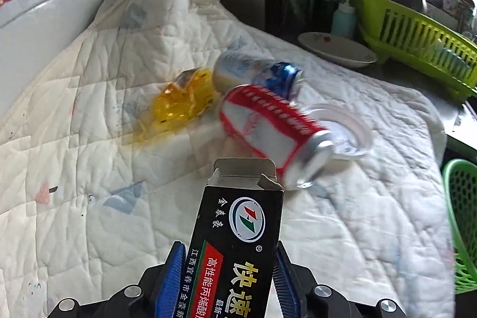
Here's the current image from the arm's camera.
<question>When you look at this photo, can you tell me which of the two, the green basket at (395,36) or the soap bottle at (345,17), is positioned farther away from the camera that took it?
[A] the green basket
[B] the soap bottle</question>
<answer>B</answer>
<question>Depth reading at the can at (277,132)?
[A] 8.8 cm
[B] 18.0 cm</question>
<answer>B</answer>
<question>For my lab report, what is the width of the can at (277,132)?
[A] 21.8 cm
[B] 44.0 cm
[C] 10.8 cm
[D] 5.4 cm</question>
<answer>D</answer>
